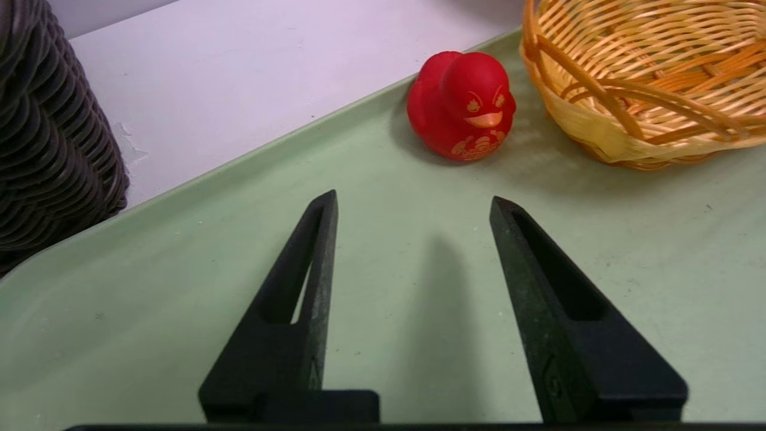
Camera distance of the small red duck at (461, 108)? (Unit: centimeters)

14.3

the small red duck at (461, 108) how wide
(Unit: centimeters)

4.3

